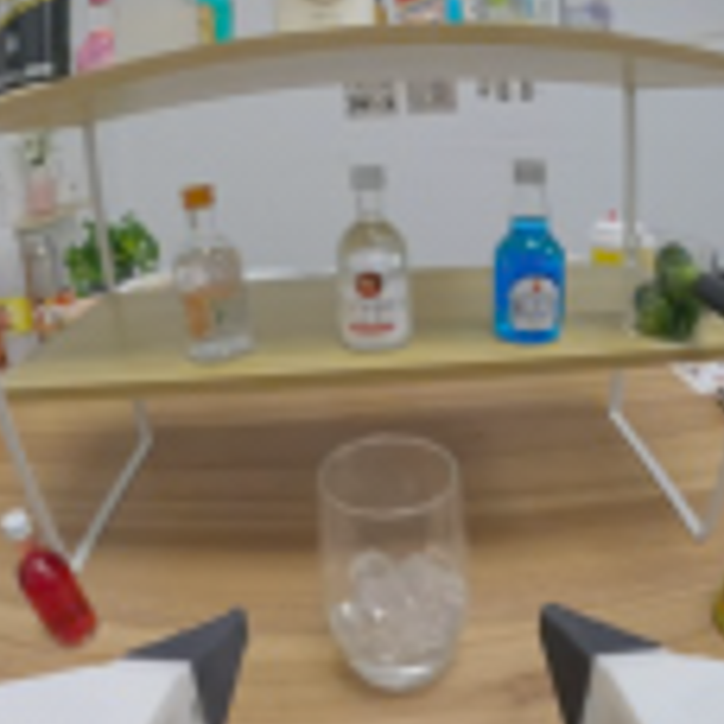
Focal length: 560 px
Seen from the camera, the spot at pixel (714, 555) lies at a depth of 32.3 centimetres.
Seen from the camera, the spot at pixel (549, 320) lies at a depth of 28.9 centimetres.
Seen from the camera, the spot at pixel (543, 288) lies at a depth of 28.1 centimetres.
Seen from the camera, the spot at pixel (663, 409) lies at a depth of 52.0 centimetres.
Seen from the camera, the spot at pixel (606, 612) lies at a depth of 29.9 centimetres.
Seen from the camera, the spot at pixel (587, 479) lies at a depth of 43.0 centimetres.
